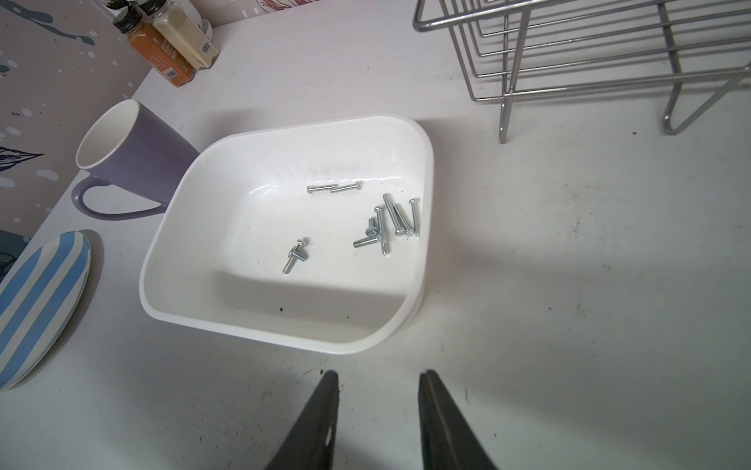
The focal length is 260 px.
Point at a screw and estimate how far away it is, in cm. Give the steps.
Location: (327, 187)
Edges: (306, 189), (336, 187)
Apparent size = √((336 - 306)² + (189 - 187)²) = 30 px
Physical size ≈ 3.4 cm
Depth = focal length · physical size / apparent size = 260 · 3.4 / 30 = 29.5 cm
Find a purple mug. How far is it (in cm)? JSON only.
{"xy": [134, 154], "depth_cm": 25.4}
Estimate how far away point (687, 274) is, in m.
0.16
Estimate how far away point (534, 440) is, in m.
0.15
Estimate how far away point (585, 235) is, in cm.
18.7
